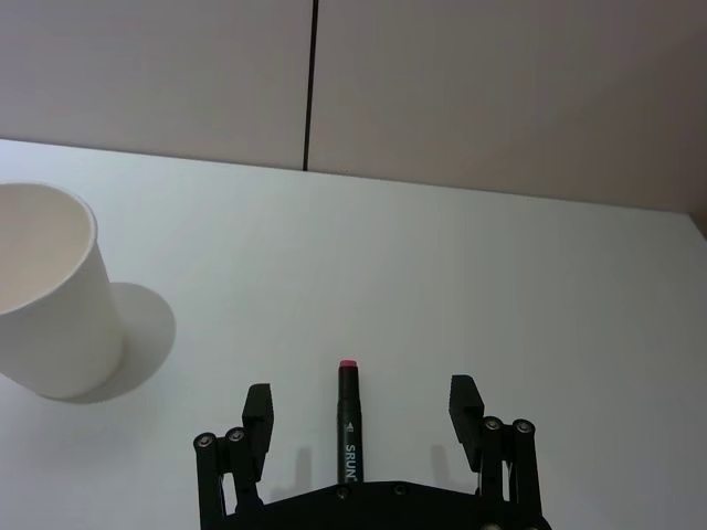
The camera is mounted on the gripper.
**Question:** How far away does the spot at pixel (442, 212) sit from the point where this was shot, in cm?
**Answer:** 43.7 centimeters.

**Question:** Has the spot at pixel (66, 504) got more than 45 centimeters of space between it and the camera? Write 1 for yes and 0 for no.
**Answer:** 0

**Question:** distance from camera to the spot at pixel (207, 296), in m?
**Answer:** 0.340 meters.

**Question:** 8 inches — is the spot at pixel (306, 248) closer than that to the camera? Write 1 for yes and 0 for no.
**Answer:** 0

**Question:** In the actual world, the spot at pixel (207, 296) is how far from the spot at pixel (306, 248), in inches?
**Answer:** 3.7 inches.

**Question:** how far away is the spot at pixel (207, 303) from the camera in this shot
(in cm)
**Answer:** 33.6 centimeters.

